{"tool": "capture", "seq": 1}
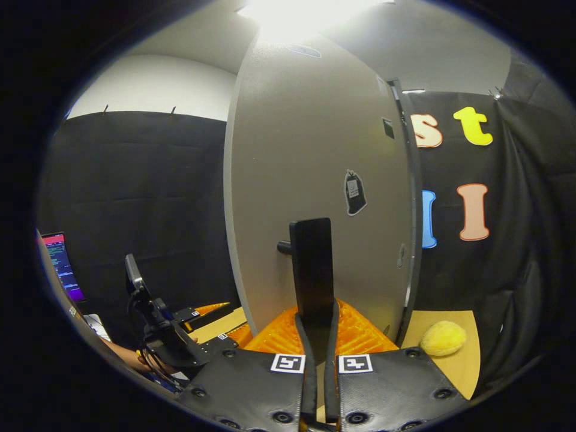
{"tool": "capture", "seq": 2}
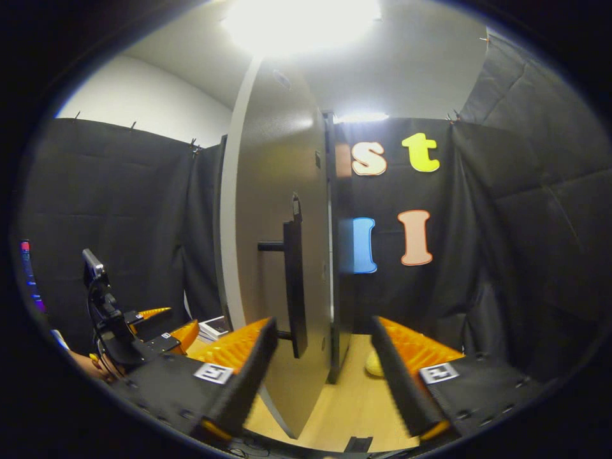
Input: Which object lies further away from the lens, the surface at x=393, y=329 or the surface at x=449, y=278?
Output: The surface at x=449, y=278, by depth.
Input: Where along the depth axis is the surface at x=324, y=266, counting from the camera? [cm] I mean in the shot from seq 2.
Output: It's 42.4 centimetres away.
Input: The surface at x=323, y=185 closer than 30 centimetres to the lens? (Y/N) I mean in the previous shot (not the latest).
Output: Y
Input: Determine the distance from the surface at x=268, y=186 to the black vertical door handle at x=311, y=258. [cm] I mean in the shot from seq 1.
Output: The distance is about 6.0 centimetres.
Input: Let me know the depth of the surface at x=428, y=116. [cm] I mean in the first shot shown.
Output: It's about 67.6 centimetres away.
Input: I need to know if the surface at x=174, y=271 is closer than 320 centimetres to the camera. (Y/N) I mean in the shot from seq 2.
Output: Y
